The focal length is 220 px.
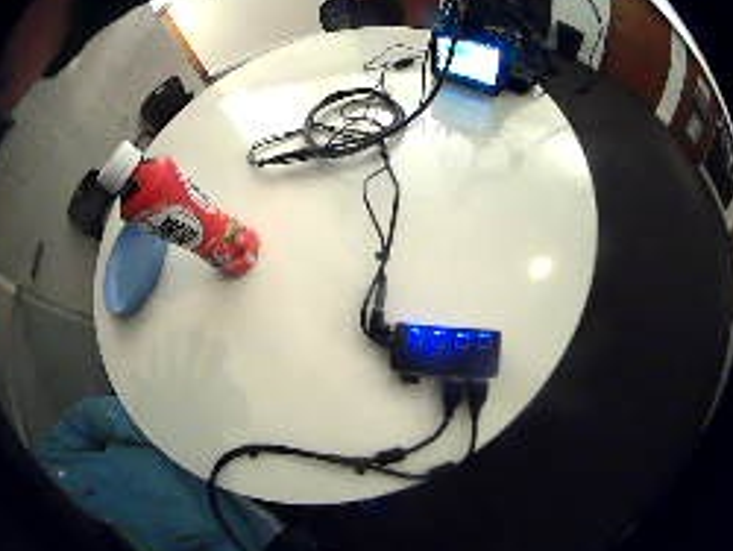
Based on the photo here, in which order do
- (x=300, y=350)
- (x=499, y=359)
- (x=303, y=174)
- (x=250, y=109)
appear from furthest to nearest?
(x=250, y=109)
(x=303, y=174)
(x=300, y=350)
(x=499, y=359)

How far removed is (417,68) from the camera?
31.1 centimetres

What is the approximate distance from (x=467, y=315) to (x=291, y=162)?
28.4 centimetres

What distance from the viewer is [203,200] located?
0.544 feet

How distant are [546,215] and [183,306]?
47.7 cm

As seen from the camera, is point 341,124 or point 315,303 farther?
point 341,124

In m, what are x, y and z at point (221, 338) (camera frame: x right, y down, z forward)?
(-0.172, 0.081, 0.231)

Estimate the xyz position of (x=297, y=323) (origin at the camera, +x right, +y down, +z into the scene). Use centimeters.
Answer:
(-7.1, 5.2, 22.3)

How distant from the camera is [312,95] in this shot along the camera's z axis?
33.7 centimetres

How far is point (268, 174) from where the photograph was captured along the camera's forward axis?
0.290m

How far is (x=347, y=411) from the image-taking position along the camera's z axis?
7.57 inches

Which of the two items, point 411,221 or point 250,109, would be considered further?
point 250,109

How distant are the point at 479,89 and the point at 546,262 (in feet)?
0.958

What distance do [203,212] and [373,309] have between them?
0.182 metres

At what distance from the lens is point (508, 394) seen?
17.1 cm

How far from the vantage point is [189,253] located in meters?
0.275

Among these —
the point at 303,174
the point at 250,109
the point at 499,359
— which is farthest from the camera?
the point at 250,109

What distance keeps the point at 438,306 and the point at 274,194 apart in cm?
24.9

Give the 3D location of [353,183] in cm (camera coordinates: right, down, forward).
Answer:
(-1.5, -11.4, 25.8)

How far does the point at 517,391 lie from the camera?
0.556 ft

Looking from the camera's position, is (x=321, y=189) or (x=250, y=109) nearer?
(x=321, y=189)

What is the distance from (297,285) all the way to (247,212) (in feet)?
0.464

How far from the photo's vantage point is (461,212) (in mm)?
223
